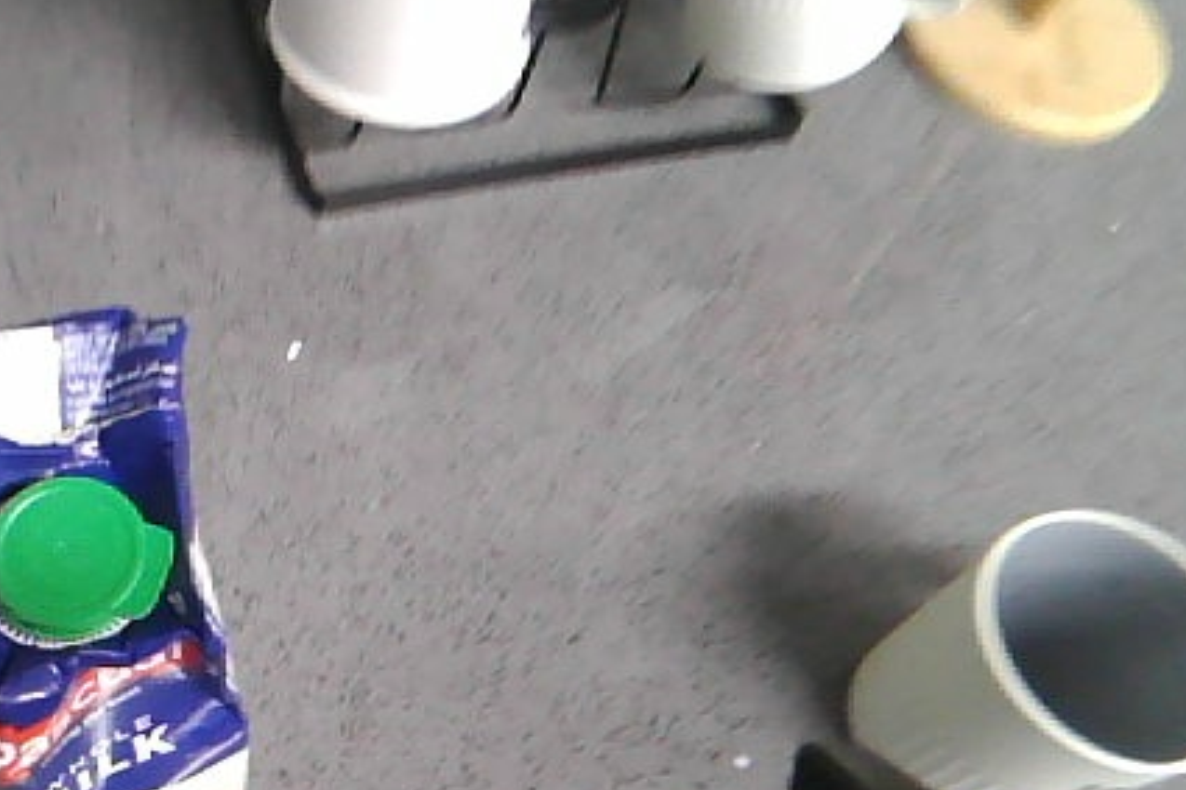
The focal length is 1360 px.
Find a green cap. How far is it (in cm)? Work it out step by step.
Position in the image: (76, 565)
Edge pixels: (58, 479), (97, 637)
Size in the image = sqrt((97 - 58)**2 + (637 - 479)**2) = 163 px
Actual size ~ 3.2 cm
Distance = focal length * actual size / size in the image = 1360 * 3.2 / 163 = 26.7 cm
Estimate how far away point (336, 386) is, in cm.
51.8
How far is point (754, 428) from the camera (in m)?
0.54
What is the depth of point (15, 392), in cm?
27.4
